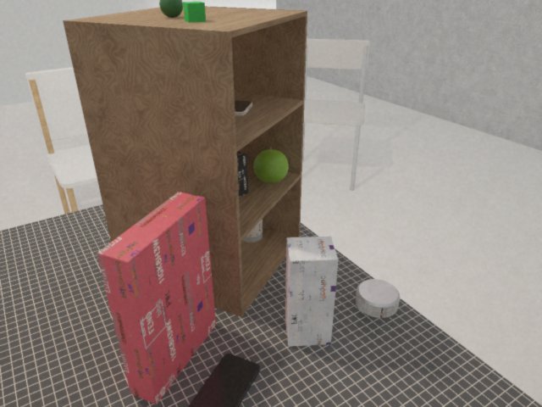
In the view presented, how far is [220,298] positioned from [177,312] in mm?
175

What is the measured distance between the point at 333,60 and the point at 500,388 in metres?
2.435

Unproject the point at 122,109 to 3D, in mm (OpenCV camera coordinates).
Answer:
(-256, -161, 756)

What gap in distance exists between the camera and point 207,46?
2.069 ft

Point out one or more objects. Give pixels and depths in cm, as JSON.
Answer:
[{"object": "box", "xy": [160, 292], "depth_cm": 64.3}, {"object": "can", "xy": [377, 298], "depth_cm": 85.9}, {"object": "cube", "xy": [194, 12], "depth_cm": 69.3}]

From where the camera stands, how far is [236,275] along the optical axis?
2.682 ft

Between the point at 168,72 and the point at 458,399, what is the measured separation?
692 millimetres

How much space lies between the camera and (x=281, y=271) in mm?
990

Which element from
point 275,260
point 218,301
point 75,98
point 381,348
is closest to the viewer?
point 381,348

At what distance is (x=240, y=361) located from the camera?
76.0cm

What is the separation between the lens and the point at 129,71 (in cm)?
71.2

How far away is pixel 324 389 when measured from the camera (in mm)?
719

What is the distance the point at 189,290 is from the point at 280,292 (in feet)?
0.864

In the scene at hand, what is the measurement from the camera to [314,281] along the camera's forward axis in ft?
2.389

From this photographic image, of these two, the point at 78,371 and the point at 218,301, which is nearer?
the point at 78,371

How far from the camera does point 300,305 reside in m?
0.753

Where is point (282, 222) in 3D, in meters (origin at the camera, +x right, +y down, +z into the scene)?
(0.029, 0.048, 1.098)

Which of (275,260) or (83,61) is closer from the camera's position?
(83,61)
